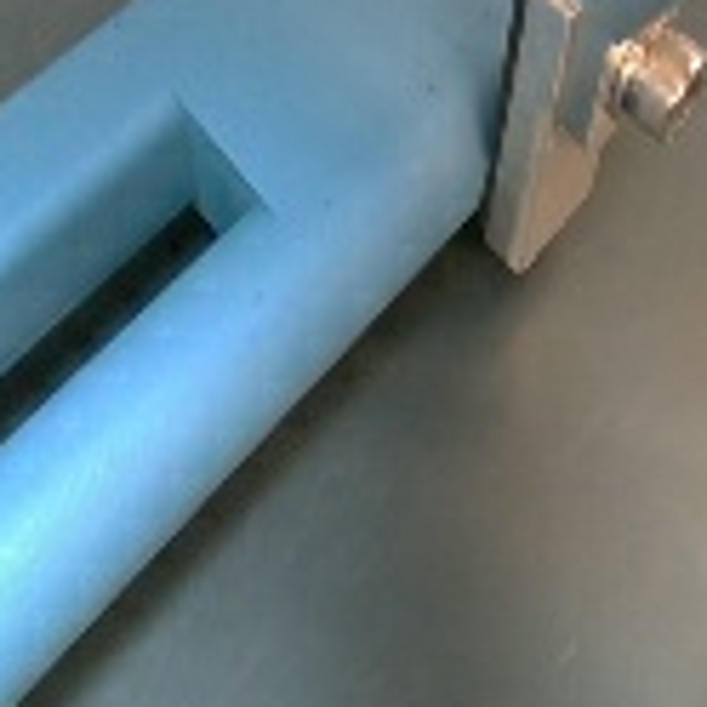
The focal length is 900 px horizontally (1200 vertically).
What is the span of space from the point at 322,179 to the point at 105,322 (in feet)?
0.124

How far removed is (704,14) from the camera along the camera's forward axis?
0.557ft

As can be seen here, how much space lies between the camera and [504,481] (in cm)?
13.3

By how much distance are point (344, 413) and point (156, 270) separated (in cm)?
3.6

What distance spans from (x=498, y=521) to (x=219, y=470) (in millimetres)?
40

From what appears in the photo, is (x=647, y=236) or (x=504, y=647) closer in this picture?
(x=504, y=647)

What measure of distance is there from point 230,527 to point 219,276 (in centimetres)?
2.7

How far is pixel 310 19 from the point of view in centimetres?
14.4

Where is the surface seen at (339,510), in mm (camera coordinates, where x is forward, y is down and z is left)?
(131, 17, 2)

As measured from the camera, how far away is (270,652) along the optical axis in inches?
4.86

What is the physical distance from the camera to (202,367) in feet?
0.402

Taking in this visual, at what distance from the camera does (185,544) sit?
0.424 ft

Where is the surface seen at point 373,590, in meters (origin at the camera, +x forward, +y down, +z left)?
(0.127, 0.025, -0.003)

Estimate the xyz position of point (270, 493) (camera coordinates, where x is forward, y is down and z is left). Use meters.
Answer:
(0.132, 0.015, 0.012)

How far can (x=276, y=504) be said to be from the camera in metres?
0.132

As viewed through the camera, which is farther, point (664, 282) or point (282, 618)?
point (664, 282)

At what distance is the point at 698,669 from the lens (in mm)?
123

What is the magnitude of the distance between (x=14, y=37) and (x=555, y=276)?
4.21 inches

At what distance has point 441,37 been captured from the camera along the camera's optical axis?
143 mm

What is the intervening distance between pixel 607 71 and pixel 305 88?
4.6 centimetres
